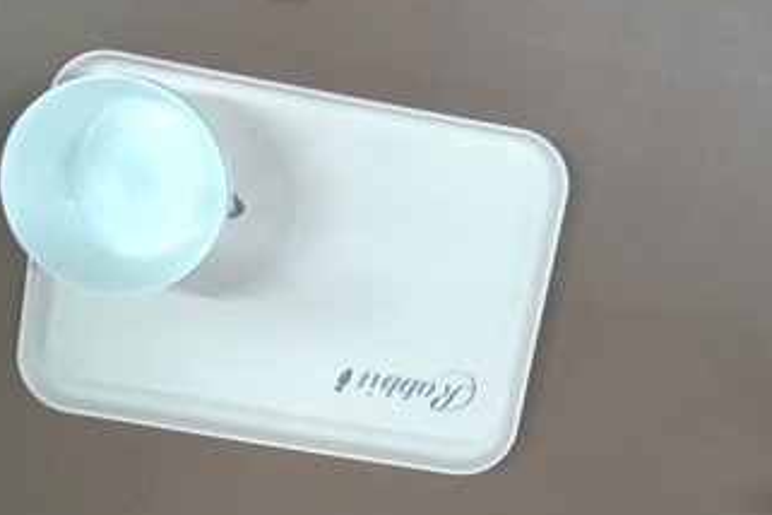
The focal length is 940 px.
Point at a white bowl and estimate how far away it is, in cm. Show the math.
Location: (114, 174)
Opposite edges: (115, 75), (115, 292)
Apparent span = 292 - 75 = 217 px
Physical span ≈ 11.9 cm
Depth = focal length · physical span / apparent span = 940 · 11.9 / 217 = 51.5 cm
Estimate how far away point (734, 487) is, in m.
0.610
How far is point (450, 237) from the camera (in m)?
0.567
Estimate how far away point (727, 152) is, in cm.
57.1
